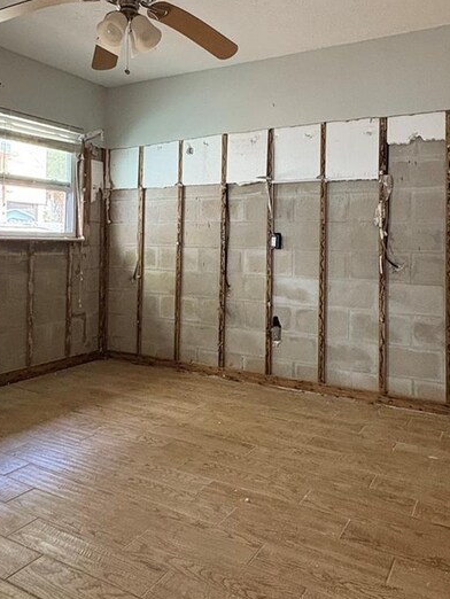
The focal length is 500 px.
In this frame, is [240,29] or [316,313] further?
[316,313]

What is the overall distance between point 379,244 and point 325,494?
2.12 m

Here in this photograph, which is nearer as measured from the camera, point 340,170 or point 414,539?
point 414,539

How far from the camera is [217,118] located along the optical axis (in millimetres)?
4635

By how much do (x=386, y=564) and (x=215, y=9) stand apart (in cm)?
340

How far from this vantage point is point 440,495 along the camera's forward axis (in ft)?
8.87

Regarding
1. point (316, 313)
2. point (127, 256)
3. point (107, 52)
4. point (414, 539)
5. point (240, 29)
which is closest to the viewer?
point (414, 539)

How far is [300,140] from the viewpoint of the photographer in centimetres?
428

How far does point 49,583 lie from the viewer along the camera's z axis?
76.4 inches

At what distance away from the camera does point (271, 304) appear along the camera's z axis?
4563mm

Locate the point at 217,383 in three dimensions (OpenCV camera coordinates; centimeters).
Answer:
(-8, 74, 467)

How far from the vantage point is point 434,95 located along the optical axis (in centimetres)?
375

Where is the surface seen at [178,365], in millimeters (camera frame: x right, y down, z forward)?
(-470, 626, 5074)

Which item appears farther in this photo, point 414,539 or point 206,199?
point 206,199

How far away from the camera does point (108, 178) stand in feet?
17.3

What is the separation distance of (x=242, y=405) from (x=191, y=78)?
10.3 feet

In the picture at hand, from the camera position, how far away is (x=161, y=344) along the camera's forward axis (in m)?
5.16

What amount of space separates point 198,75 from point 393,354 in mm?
3137

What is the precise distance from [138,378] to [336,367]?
181cm

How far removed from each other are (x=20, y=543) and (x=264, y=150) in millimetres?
3479

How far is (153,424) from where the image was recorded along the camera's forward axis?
3584 millimetres

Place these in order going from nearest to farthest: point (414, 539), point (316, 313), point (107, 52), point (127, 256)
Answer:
point (414, 539), point (107, 52), point (316, 313), point (127, 256)

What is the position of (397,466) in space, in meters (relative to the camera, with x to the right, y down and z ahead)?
(0.97, 0.92, 3.03)
